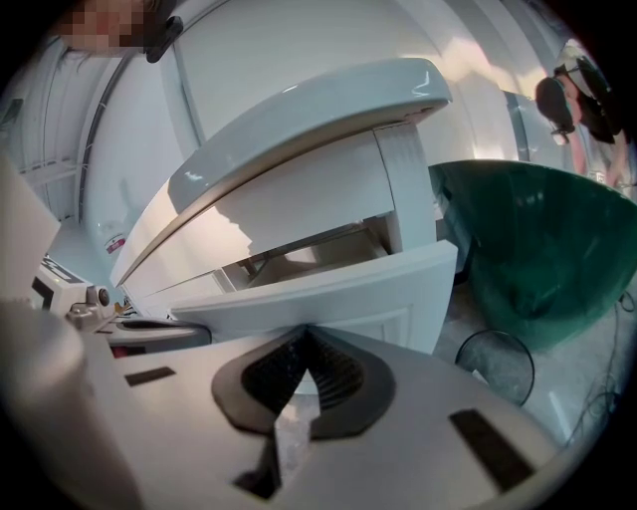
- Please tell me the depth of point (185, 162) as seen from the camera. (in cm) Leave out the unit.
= 11.8
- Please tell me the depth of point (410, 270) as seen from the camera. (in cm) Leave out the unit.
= 8.2
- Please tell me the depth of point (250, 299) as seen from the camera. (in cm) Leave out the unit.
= 11.1
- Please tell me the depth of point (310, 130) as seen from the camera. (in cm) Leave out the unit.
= 10.2
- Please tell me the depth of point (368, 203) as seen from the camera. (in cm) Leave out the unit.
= 15.8
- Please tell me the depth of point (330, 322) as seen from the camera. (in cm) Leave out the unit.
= 10.5
